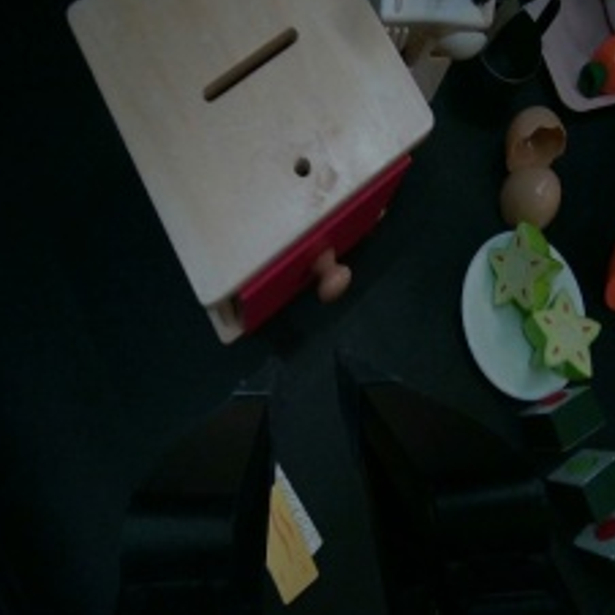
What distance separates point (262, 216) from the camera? around 0.29m
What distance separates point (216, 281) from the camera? around 0.28m
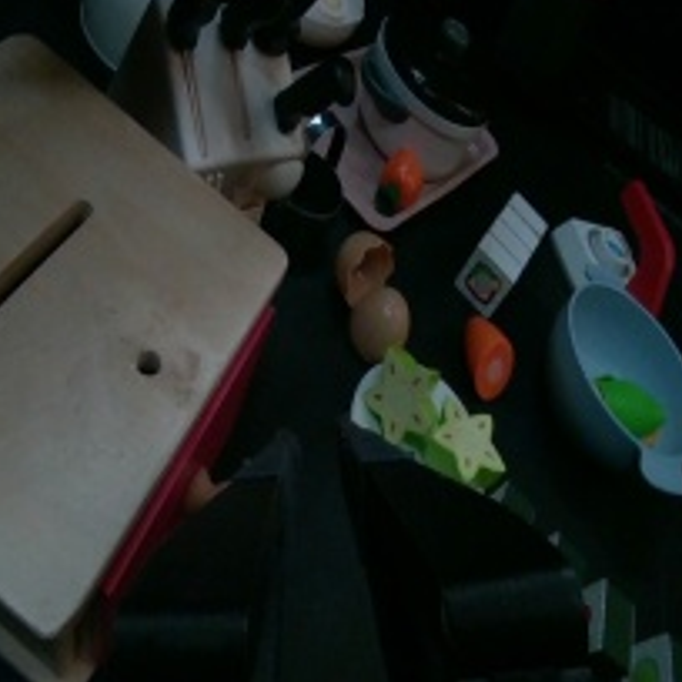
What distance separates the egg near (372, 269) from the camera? around 0.51m
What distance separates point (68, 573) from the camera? around 0.20m
